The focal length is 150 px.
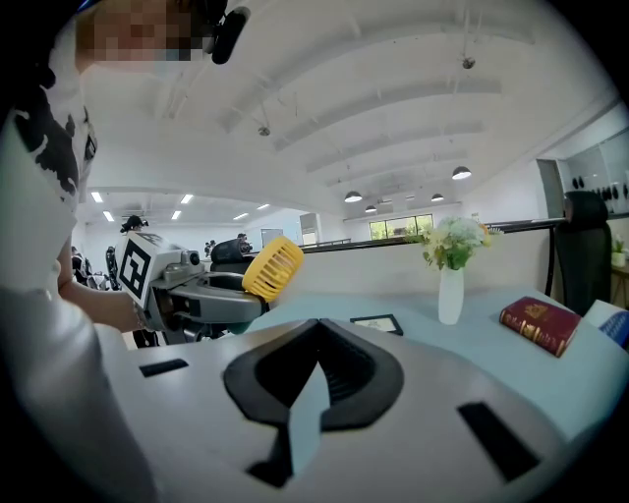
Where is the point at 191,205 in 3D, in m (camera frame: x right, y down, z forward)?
(-4.120, -1.369, 3.834)

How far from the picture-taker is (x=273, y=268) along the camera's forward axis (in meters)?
0.138

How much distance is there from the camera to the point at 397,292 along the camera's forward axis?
2.118ft

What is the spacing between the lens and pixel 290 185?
4.199 metres

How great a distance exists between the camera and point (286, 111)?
229.4 cm

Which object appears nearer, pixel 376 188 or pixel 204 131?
pixel 204 131

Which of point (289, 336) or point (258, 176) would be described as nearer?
point (289, 336)

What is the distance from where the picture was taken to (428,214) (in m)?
4.881

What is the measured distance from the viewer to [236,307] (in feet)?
0.407

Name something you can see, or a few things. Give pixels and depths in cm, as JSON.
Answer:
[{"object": "fan", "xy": [267, 268], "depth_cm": 13.6}]

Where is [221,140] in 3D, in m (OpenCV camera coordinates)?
(-2.027, -2.240, 2.371)

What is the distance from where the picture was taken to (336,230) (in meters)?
5.854

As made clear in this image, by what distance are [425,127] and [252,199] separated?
15.394ft

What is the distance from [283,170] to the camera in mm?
3899

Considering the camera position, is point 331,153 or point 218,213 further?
point 218,213

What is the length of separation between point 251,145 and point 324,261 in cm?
367.8

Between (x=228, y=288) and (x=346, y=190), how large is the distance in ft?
18.945

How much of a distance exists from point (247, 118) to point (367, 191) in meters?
4.590
